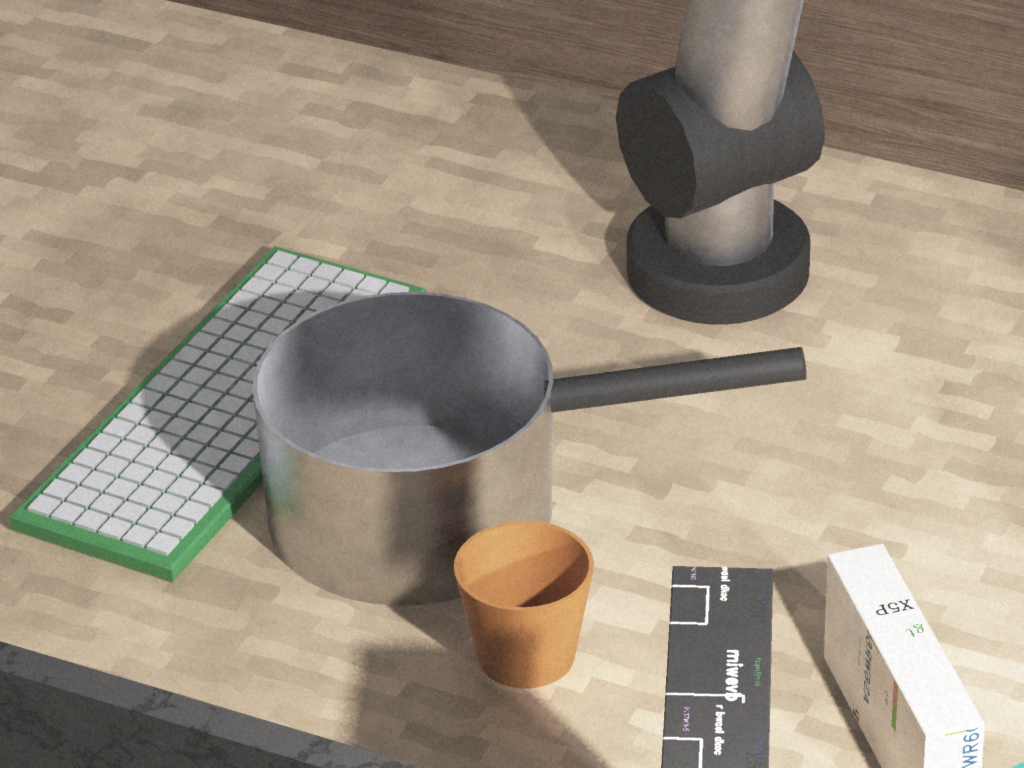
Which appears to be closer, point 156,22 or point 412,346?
point 412,346

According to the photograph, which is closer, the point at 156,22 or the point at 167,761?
the point at 167,761

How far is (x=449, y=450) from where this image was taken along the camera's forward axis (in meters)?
2.507

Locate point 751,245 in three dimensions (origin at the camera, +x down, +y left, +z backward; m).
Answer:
(-0.101, -0.175, -2.622)

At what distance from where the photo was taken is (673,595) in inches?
77.26

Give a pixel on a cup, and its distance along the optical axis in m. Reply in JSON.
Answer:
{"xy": [524, 599], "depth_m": 2.350}

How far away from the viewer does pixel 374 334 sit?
2.483m

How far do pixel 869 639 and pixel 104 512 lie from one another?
21.61 inches

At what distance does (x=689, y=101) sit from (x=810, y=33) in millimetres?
1855

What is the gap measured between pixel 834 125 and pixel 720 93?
169.7cm

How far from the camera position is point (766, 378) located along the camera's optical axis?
7.728 feet

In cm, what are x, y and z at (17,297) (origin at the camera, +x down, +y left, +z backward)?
(-6.4, 36.8, -267.4)

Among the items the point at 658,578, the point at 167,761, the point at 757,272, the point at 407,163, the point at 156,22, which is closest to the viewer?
the point at 167,761

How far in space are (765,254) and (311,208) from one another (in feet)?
1.194

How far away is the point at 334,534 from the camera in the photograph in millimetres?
2357

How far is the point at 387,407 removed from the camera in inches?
99.22

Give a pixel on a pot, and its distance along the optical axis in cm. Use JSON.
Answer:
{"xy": [427, 413], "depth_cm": 252.4}

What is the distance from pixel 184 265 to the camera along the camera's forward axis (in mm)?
2703

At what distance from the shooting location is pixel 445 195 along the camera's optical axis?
277.0cm
